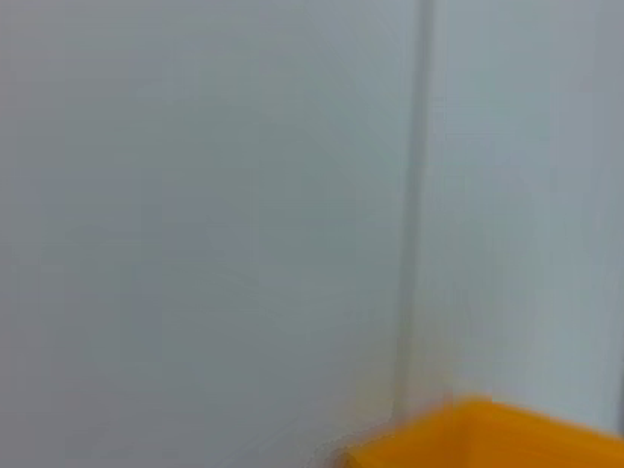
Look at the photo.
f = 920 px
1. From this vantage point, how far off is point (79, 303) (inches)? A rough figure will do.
14 in
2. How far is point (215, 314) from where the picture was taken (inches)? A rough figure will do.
16 in
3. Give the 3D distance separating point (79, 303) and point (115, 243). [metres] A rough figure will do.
0.03 m
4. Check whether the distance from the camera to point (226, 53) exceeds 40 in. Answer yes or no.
No
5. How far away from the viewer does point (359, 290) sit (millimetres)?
479 mm
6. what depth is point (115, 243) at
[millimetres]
355 mm
